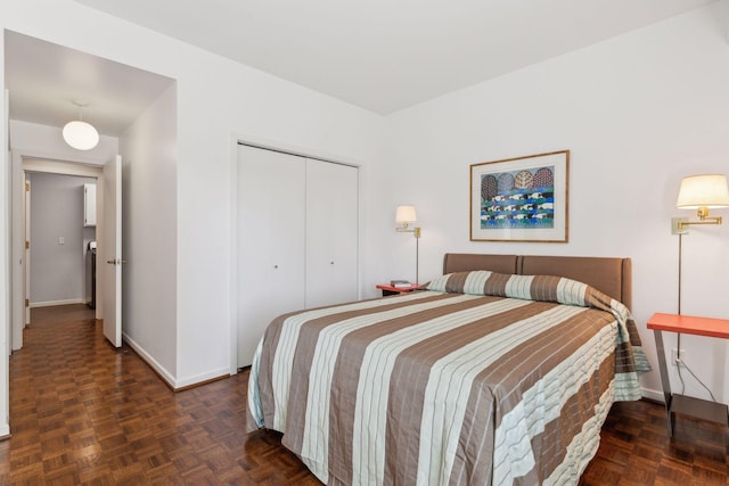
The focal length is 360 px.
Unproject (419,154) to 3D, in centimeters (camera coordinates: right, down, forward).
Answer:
(61, -98, 403)

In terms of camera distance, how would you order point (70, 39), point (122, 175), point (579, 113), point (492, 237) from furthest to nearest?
point (122, 175), point (492, 237), point (579, 113), point (70, 39)

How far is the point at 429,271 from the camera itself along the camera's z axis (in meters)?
3.92

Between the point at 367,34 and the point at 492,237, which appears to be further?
the point at 492,237

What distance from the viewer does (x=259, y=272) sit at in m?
3.31

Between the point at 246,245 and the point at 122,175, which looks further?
the point at 122,175

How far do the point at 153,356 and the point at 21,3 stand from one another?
2.61 m

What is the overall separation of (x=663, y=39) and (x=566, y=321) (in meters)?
2.13

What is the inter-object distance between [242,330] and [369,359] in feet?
6.54

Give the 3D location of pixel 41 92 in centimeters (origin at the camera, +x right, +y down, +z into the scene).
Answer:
(-266, -124, 300)

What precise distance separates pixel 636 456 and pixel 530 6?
270cm

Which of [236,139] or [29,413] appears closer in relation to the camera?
[29,413]

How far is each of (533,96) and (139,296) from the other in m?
4.06

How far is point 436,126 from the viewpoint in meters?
3.86

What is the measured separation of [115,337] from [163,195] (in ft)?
5.50

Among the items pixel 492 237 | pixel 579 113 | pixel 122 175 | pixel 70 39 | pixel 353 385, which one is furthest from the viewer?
pixel 122 175

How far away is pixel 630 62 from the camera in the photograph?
2.65 metres

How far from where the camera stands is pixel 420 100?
3945mm

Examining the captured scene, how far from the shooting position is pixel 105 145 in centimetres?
418

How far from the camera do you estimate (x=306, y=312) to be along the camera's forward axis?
214 centimetres

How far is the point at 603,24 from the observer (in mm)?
2541

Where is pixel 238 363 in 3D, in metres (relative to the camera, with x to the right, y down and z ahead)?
(-1.10, 1.05, 3.17)

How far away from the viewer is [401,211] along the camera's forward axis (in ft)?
12.7
